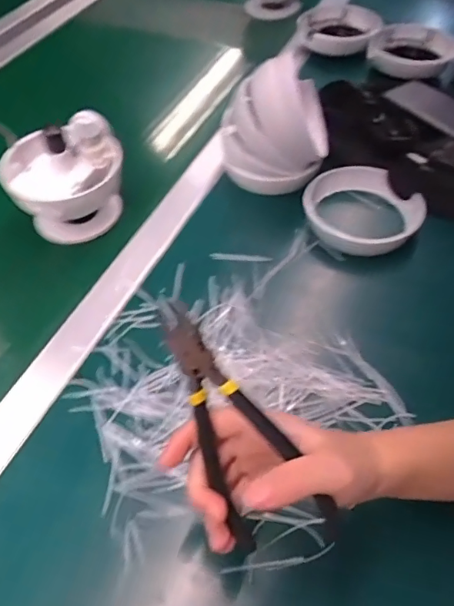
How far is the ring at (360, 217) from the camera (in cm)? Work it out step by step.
Edges: (303, 210), (427, 210)
Physical size ~ 13.2 cm
Size in pixels = 427 - 303 = 124 px
Focal length ~ 510 px
Depth = focal length * physical size / size in pixels = 510 * 13.2 / 124 = 54.3 cm
